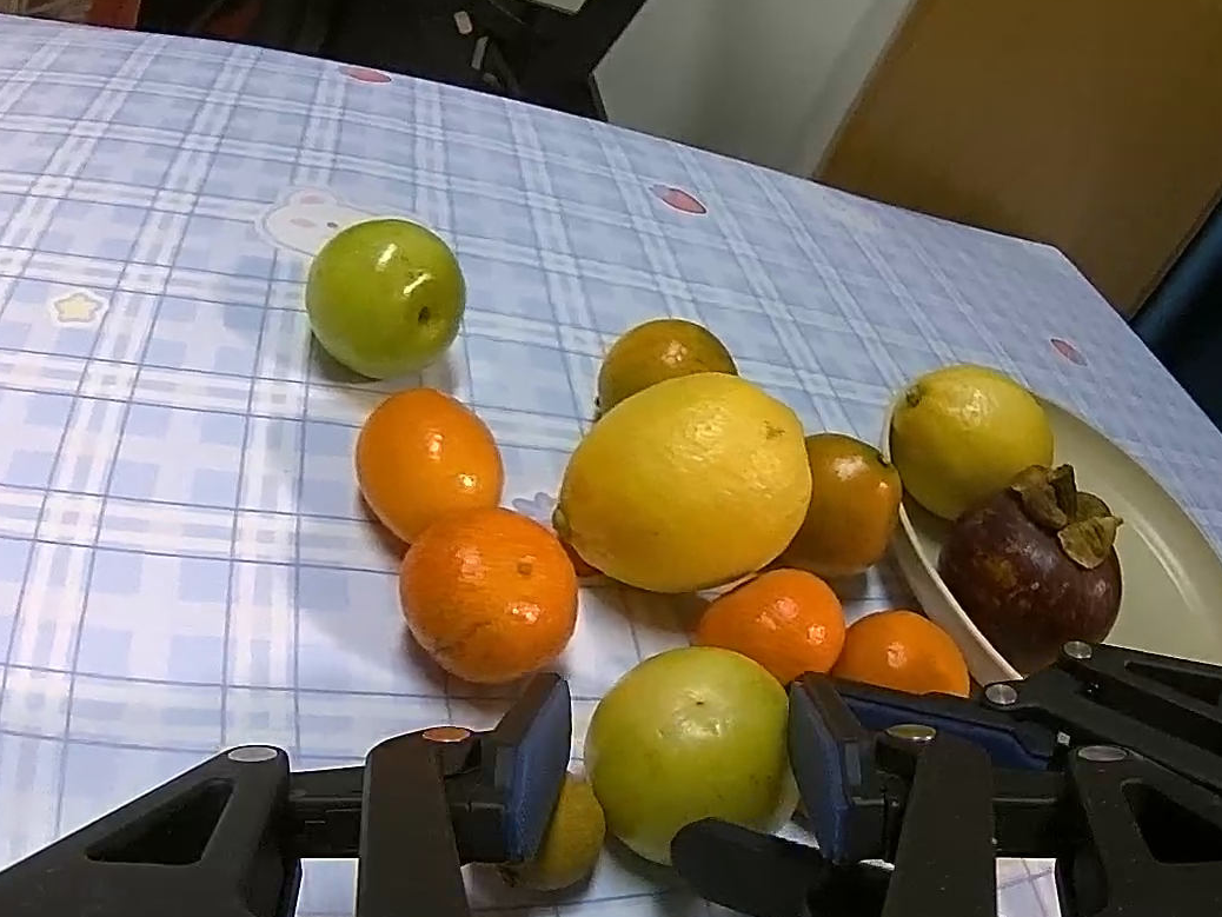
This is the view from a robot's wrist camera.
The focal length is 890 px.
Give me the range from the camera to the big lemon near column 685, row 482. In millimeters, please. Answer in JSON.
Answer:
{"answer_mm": 207}
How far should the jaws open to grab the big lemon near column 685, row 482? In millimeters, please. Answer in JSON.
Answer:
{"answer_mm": 63}
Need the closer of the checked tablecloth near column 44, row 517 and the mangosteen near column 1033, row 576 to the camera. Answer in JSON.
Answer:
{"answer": "checked tablecloth"}
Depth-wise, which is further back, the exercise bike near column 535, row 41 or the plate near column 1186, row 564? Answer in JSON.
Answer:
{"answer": "exercise bike"}
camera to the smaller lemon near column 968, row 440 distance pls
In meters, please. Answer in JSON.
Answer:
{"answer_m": 0.282}
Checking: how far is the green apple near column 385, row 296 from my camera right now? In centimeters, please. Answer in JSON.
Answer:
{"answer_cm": 22.9}
